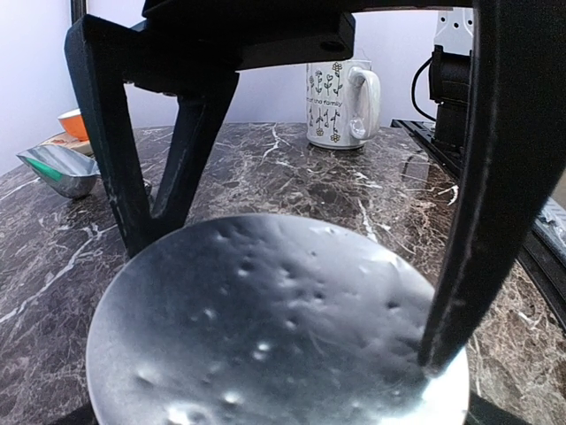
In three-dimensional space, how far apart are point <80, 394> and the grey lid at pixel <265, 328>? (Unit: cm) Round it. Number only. 11
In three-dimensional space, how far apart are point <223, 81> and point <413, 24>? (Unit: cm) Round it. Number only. 58
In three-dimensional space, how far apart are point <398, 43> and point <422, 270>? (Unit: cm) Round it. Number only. 53
